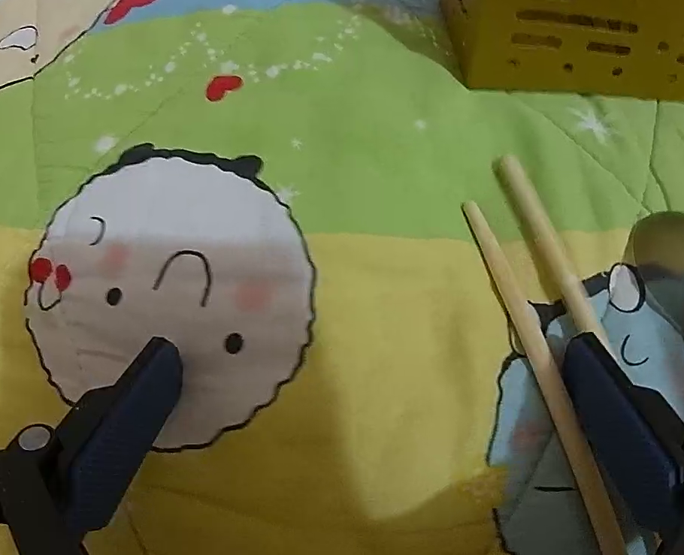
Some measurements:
| depth reading for the spot at pixel (x=551, y=61) | 14.3 cm |
| the spot at pixel (x=26, y=370) distance to camera | 11.3 cm |
| the spot at pixel (x=579, y=200) depth value | 12.9 cm |
| depth of the spot at pixel (x=559, y=239) | 12.4 cm |
| camera-to-spot at pixel (x=122, y=170) distance | 14.5 cm |
